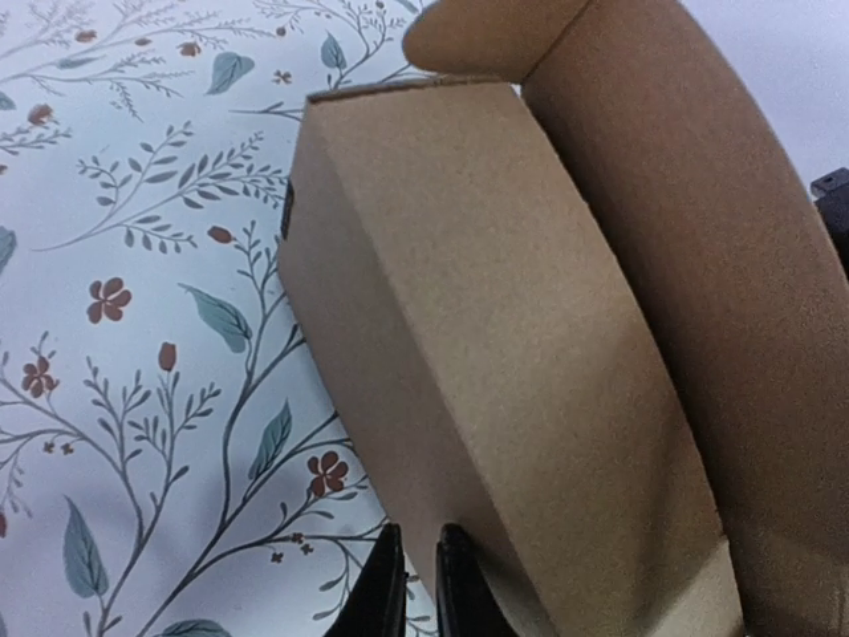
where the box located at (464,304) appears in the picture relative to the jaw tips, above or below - Above.
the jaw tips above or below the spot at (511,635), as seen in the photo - Above.
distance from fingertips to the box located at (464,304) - 56 millimetres.
